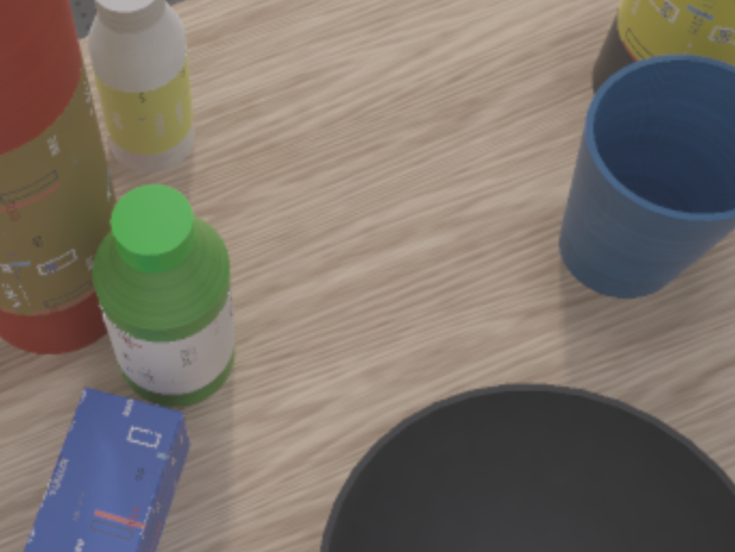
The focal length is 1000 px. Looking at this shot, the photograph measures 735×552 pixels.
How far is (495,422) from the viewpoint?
419 millimetres

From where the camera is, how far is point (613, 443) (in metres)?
0.42

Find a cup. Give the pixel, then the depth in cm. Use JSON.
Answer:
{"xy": [673, 162], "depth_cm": 49.3}

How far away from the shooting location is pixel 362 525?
39.8 cm

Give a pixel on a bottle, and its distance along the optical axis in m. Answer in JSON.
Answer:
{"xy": [140, 67], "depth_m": 0.445}

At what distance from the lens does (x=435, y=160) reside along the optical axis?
0.52 meters
